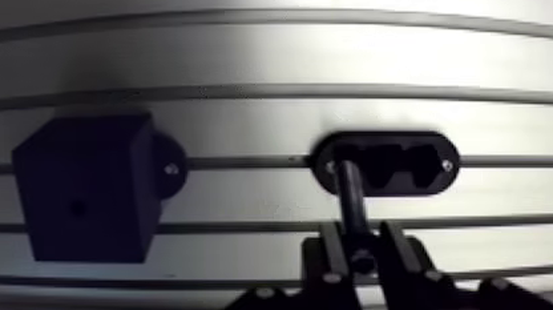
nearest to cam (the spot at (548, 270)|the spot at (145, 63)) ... The spot at (145, 63).
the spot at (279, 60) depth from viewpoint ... 0.325 meters.
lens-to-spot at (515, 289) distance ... 0.126 meters.
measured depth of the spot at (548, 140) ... 0.349 meters.
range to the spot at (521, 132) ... 0.347 meters.
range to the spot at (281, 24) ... 0.317 meters.
